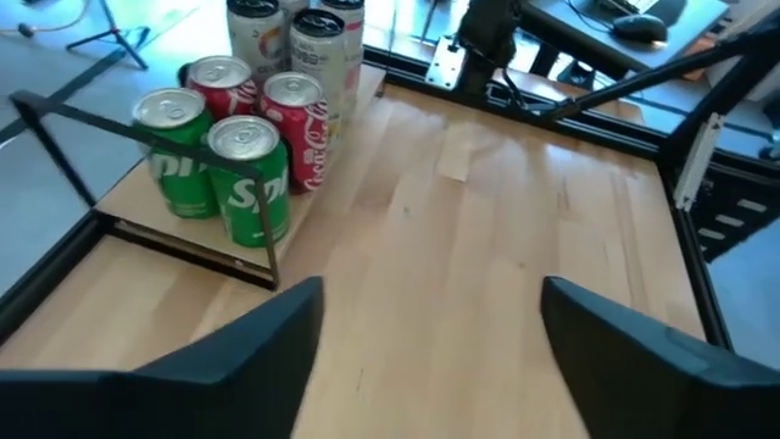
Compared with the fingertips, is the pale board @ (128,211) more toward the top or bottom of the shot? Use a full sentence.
The pale board @ (128,211) is nearer the top of the shot than the fingertips.
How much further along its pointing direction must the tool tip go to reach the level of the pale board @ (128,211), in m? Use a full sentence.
The approach-axis offset between the TCP and the pale board @ (128,211) is 0.284 m.
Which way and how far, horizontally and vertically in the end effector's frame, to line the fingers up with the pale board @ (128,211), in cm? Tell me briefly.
Shift 28.4 cm left and 7.0 cm down.
